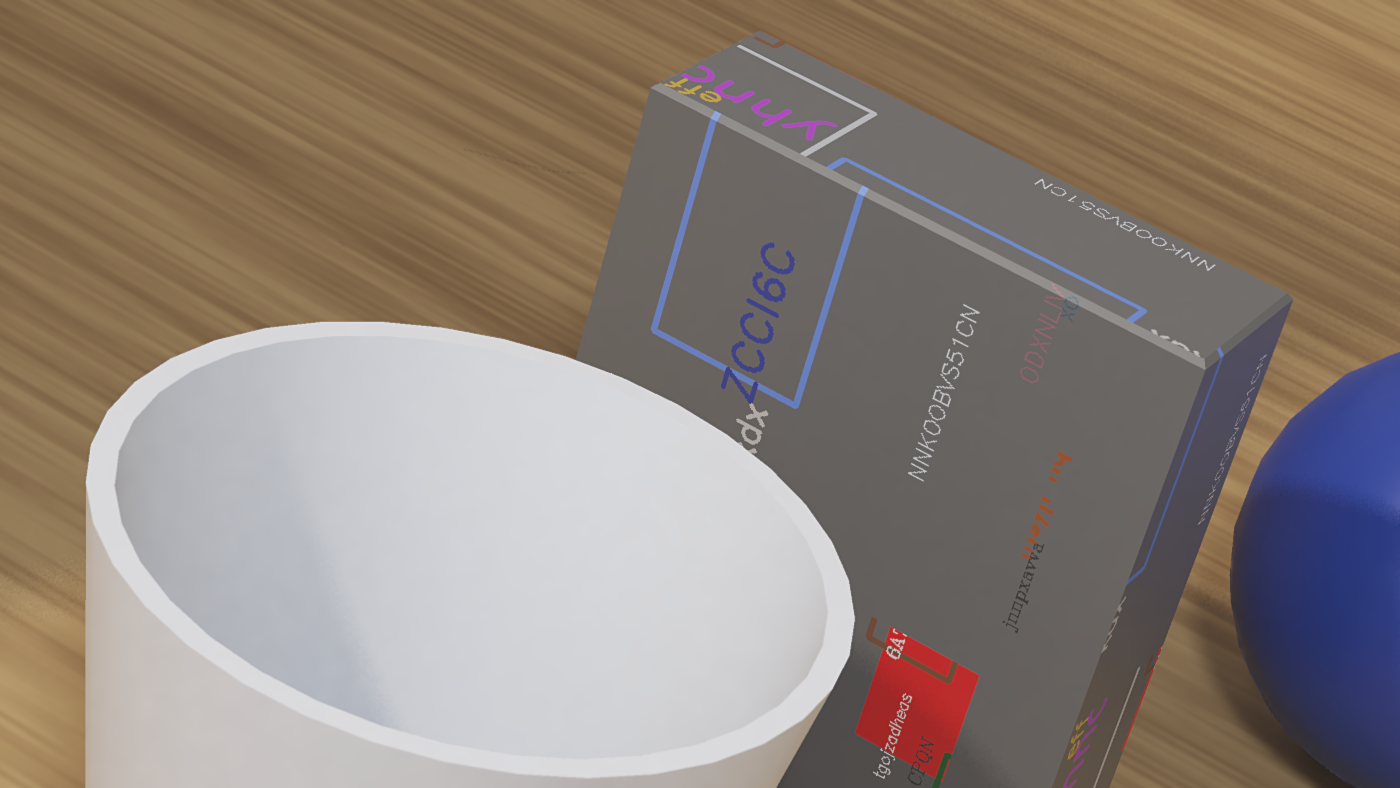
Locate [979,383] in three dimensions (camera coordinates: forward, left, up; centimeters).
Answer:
(48.7, -3.4, 0.1)

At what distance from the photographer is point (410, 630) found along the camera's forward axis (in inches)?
18.79

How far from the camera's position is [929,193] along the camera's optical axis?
49.0 centimetres

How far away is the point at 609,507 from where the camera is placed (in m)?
0.468

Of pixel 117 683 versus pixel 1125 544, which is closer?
pixel 117 683

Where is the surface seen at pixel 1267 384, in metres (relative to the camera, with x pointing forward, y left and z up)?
(0.670, -0.095, 0.002)

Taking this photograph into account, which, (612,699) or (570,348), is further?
(570,348)

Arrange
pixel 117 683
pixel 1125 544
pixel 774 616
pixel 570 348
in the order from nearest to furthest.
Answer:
1. pixel 117 683
2. pixel 774 616
3. pixel 1125 544
4. pixel 570 348

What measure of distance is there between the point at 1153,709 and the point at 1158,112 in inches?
7.94

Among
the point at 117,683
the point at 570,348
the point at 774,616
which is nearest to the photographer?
the point at 117,683

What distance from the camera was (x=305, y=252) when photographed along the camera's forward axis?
62.7cm

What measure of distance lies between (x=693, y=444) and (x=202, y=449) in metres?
0.056

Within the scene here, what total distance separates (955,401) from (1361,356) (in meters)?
0.214

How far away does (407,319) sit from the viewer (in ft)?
2.025

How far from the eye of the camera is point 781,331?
499 millimetres

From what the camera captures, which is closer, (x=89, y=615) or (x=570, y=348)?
(x=89, y=615)

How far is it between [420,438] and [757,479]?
0.136ft

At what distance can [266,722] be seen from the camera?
1.309 feet

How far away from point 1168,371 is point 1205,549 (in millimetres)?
150

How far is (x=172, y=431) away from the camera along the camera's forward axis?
0.445 m

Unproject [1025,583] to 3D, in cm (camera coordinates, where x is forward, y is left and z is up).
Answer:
(49.3, -4.0, -2.3)

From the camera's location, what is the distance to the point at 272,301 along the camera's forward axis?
0.612 metres

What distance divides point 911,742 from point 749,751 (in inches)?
4.03
